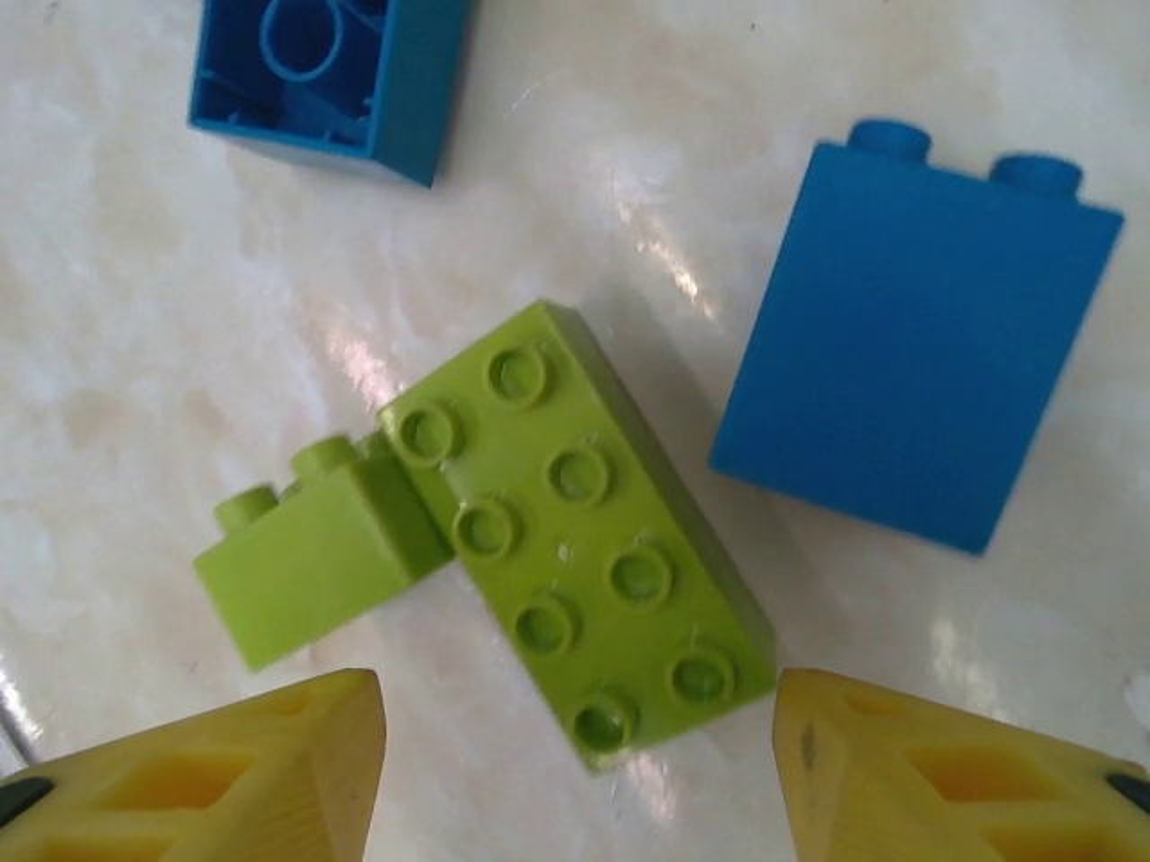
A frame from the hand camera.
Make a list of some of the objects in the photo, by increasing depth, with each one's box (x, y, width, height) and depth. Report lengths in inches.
- blue toy brick: [712, 120, 411, 433]; 3.0 in
- green toy brick: [379, 302, 395, 467]; 3.8 in
- green toy brick: [196, 435, 255, 233]; 3.8 in
- blue toy brick: [189, 0, 284, 187]; 4.1 in

